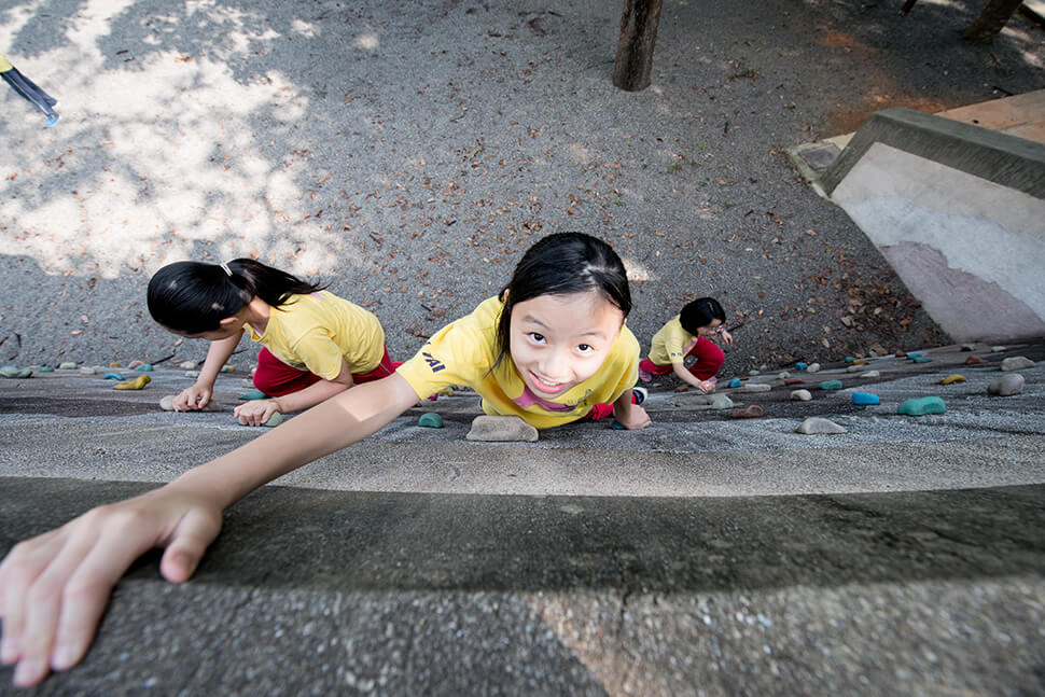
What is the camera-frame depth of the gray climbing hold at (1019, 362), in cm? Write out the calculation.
Edges: (1000, 368), (1035, 363)
Actual size across the view ≈ 22.1 cm
Apparent size = √((1035 - 1000)² + (368 - 363)²) = 35 px
Focal length ≈ 450 px
Distance from the camera = focal length × actual size / apparent size = 450 × 22.1 / 35 = 284.1 cm
